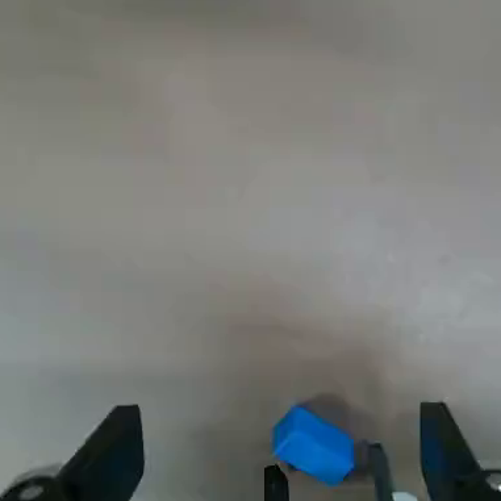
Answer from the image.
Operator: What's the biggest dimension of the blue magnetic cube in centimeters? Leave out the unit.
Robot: 4.3
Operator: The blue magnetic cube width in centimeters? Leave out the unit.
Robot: 2.6
